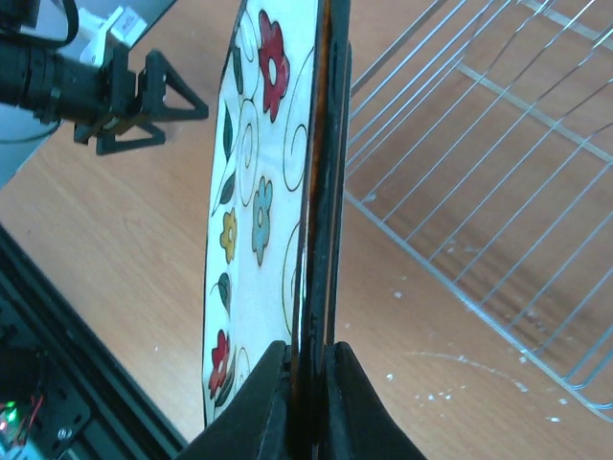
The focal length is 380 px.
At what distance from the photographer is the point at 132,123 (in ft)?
1.15

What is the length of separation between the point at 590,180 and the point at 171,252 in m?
0.46

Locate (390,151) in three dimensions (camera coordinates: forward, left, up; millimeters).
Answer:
(428, -96, 87)

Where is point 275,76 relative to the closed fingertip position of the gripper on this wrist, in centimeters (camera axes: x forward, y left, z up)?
(4.2, 1.3, 8.9)

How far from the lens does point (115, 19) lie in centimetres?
36.9

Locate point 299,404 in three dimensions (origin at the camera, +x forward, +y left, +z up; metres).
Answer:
(0.076, 0.001, -0.036)

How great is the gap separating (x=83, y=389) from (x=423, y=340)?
38.1 centimetres

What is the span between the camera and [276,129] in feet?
0.44

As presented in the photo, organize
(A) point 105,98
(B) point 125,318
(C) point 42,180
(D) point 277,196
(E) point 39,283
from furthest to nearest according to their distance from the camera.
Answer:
(C) point 42,180 > (E) point 39,283 > (B) point 125,318 > (A) point 105,98 > (D) point 277,196

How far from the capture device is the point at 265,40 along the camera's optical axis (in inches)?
5.98

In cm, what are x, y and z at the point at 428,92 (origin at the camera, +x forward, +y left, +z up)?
(43.8, -14.4, 15.9)

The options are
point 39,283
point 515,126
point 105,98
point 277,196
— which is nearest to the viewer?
point 277,196

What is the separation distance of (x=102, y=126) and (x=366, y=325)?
0.33 meters

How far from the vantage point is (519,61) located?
425 millimetres

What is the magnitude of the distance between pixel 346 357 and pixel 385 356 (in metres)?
0.31

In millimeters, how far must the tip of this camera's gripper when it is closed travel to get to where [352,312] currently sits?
302

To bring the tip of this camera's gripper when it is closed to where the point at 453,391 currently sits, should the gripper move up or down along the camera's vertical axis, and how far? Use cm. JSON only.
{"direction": "down", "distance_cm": 12.1}

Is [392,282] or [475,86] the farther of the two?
[475,86]

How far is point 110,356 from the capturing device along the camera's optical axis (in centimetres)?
43.0

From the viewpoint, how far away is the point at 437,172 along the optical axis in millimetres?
410

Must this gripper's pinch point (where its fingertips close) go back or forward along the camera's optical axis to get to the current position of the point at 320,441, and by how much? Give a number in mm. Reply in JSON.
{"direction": "back", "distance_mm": 20}

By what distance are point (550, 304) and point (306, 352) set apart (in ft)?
1.19

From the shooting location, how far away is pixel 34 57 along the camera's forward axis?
310 millimetres

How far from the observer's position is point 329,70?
85mm

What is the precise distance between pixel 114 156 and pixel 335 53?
501mm

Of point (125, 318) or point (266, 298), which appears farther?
point (125, 318)

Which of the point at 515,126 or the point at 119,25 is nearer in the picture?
the point at 119,25
